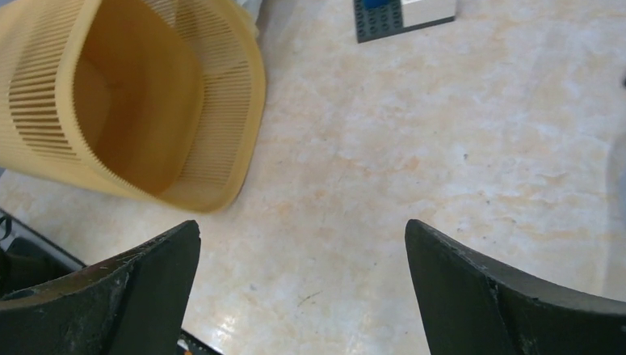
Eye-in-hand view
The distance between the lens and point <245, 71> is 19 inches.
Of point <62, 37> and point <555, 99>, nearest the camera position is point <62, 37>.
The 3D distance between point <62, 37> and point <164, 193> comes to 10 inches.
Of the two, point <164, 193> and point <59, 83>, the one nearest the camera is point <59, 83>.
In the real scene, point <144, 341> and point <245, 71> are separated by 18 inches, point to point.
From the viewpoint of this photo, point <69, 5> is 11 inches away.
